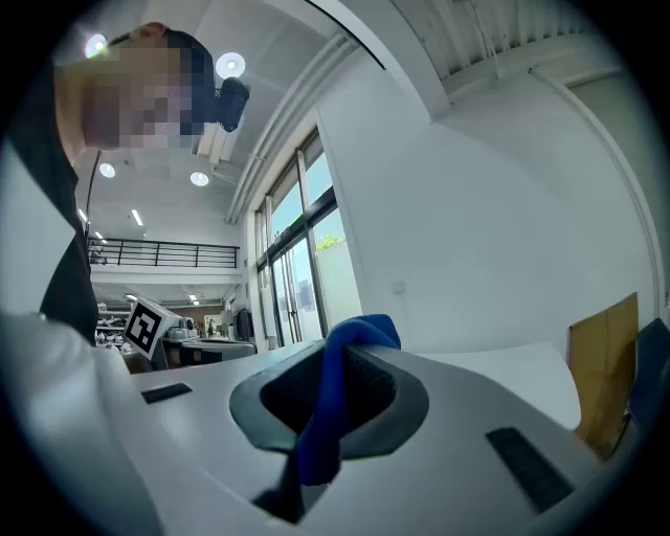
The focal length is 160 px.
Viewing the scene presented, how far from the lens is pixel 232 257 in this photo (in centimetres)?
456.9

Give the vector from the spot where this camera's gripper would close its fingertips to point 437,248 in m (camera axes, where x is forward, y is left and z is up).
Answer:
(0.827, -0.696, 0.141)

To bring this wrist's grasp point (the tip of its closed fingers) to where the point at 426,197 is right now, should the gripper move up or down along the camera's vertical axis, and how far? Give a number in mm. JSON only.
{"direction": "up", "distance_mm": 512}

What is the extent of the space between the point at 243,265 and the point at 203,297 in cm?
223.7

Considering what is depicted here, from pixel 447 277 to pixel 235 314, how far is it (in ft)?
15.37

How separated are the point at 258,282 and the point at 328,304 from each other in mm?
2799

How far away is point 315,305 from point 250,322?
2526 mm

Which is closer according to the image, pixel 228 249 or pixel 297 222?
pixel 297 222

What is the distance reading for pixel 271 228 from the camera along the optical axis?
3.86 m

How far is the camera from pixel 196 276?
3.72 meters

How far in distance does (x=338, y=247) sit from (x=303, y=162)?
2.16m

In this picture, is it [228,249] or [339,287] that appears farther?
[228,249]

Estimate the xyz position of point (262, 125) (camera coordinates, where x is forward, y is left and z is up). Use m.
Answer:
(2.715, 1.618, 3.116)

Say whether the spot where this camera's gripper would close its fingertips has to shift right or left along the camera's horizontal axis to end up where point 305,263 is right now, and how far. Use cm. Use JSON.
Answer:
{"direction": "left", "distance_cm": 46.0}

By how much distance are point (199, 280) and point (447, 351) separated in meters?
5.52

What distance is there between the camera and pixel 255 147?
288.7 centimetres

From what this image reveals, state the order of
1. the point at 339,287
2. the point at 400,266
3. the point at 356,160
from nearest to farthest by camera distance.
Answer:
the point at 400,266, the point at 356,160, the point at 339,287

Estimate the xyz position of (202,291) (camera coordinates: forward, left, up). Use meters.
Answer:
(4.364, 4.416, -1.004)

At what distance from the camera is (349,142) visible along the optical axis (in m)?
1.52

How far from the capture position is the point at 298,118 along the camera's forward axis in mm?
2475

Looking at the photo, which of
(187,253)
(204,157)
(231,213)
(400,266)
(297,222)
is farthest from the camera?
(231,213)

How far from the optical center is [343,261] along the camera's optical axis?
2.01m

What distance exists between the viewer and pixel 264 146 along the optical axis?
2.96 m

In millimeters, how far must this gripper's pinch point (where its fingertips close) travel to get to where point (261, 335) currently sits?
4481

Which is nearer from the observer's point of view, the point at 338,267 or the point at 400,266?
the point at 400,266

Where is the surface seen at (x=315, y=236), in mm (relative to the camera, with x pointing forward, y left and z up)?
(2467, 282, 412)

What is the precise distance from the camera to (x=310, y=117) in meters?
2.39
